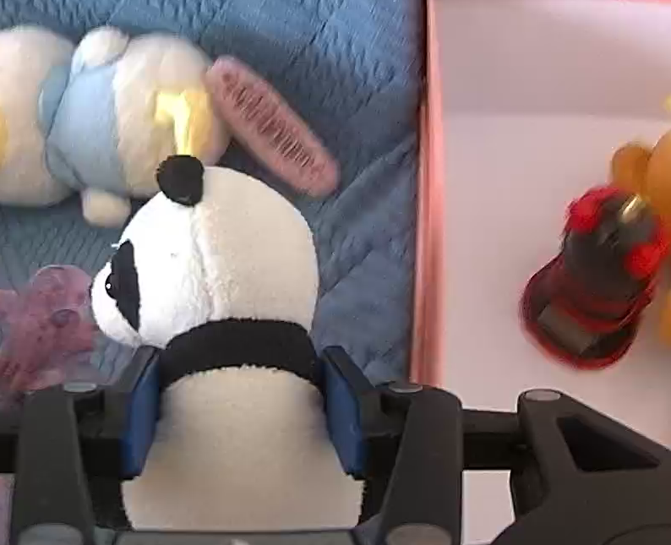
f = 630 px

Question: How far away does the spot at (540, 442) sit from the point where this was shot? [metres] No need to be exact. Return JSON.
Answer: {"result_m": 0.08}

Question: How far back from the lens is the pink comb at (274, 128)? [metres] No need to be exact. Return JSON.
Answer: {"result_m": 0.39}

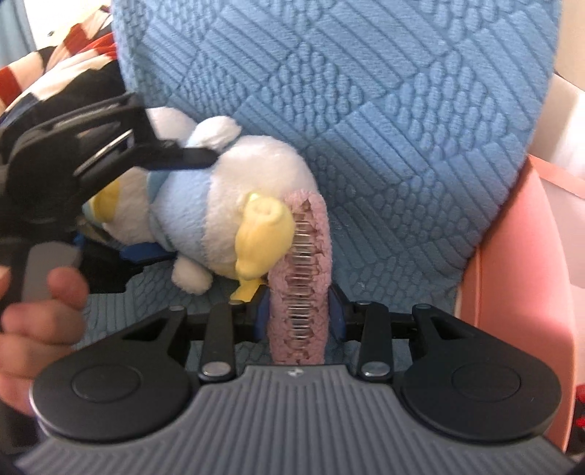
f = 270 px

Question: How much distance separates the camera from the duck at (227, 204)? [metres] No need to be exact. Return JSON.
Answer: {"result_m": 0.14}

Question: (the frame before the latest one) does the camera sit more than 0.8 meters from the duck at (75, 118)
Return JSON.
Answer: {"result": false}

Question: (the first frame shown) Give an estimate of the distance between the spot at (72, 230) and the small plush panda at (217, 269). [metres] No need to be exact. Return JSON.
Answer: {"result_m": 0.31}

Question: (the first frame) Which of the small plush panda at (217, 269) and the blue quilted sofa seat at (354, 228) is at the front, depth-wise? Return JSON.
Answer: {"result": "small plush panda"}

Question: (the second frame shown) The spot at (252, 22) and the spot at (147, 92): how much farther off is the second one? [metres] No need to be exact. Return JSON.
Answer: {"result_m": 0.06}

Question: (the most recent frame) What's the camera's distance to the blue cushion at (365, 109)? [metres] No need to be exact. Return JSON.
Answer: {"result_m": 0.15}

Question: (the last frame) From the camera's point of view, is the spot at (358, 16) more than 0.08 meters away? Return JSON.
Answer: {"result": true}

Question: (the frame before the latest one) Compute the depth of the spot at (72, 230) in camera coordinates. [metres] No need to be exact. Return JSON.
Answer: {"result_m": 0.39}

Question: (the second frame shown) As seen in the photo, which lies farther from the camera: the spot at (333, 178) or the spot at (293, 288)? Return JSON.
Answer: {"result": "spot at (333, 178)"}

